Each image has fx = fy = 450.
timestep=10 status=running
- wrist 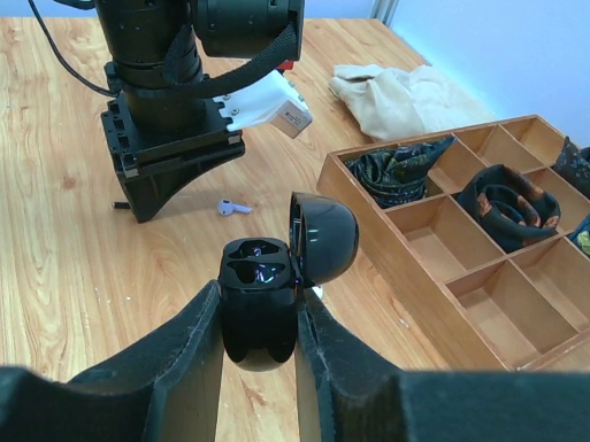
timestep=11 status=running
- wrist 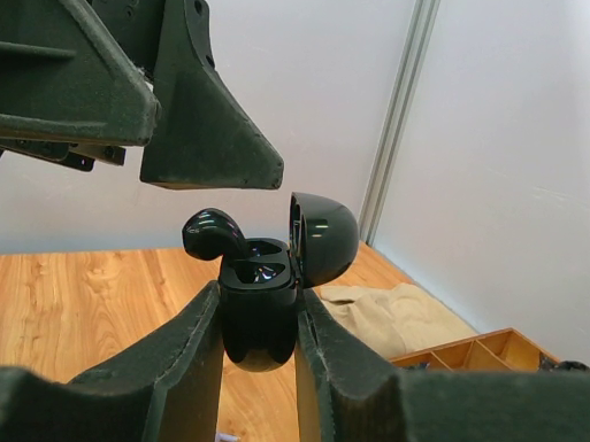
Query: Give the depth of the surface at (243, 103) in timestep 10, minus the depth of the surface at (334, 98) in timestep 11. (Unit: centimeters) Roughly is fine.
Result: -50
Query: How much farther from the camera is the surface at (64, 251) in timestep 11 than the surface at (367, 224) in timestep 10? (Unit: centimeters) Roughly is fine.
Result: 28
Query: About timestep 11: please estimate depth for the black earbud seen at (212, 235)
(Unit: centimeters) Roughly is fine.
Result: 12
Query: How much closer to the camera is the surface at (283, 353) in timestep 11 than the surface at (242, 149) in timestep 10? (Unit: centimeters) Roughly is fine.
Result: 24
